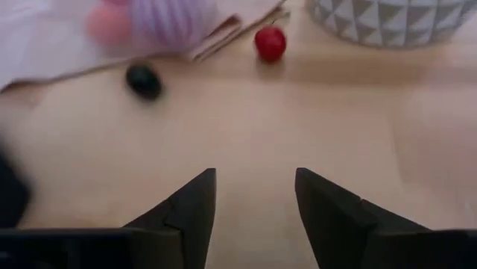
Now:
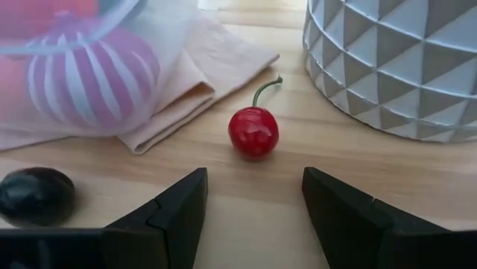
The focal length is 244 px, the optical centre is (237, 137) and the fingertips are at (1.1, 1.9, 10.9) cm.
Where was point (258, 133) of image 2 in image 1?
[272, 42]
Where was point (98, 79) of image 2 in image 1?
[174, 6]
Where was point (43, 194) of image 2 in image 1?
[146, 79]
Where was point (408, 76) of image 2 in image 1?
out of view
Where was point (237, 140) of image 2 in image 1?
[259, 48]
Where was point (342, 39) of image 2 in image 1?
out of view
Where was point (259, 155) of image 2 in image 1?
[274, 59]
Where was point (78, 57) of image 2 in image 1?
out of view
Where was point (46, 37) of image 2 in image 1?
out of view
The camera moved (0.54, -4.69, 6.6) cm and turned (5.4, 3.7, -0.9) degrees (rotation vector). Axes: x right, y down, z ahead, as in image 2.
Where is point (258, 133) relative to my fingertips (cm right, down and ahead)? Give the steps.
Match in image 1: (272, 42)
Lens distortion: small
Corrected for the turn = (272, 42) rotated by (-5.4, -3.7, 0.9) degrees = (256, 69)
Disparity in y = 69 - 133 = -64 px
Pixels from centre = 69 - 137 = -68 px
Depth = (focal length × move down - pixels from centre × move ahead) / disparity = (244 × (-4.69) - (-68) × 6.6) / (-64) = (-1144.36 - (-448.8)) / (-64) = -695.56 / (-64) = 10.9 cm
Right of the camera = (x - centre x) × depth / focal length = (258 - 237) × 10.9 / 244 = 0.9 cm
Down from the camera = (y - centre y) × depth / focal length = (133 - 137) × 10.9 / 244 = -0.2 cm
Offset = (right, down, depth) - fingertips = (0.9, -0.2, 10.9) - (1.1, 1.9, 10.9) = (-0.2, -2.1, 0.0) cm
Between the fingers? no
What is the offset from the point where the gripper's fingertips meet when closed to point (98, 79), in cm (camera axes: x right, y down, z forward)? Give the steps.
Match in image 1: (174, 6)
Lens distortion: small
Corrected for the turn = (174, 6) rotated by (-5.4, -3.7, 0.9) degrees = (162, 31)
Disparity in x = 162 - 98 = 64 px
Pixels from centre = 162 - 237 = -75 px
Depth = (focal length × move right - pixels from centre × move ahead) / disparity = (244 × 0.54 - (-75) × 6.6) / 64 = (131.76 - (-495)) / 64 = 626.76 / 64 = 9.8 cm
Right of the camera = (x - centre x) × depth / focal length = (98 - 237) × 9.8 / 244 = -5.6 cm
Down from the camera = (y - centre y) × depth / focal length = (79 - 137) × 9.8 / 244 = -2.3 cm
Offset = (right, down, depth) - fingertips = (-5.6, -2.3, 9.8) - (1.1, 1.9, 10.9) = (-6.7, -4.2, -1.1) cm
Between the fingers? no
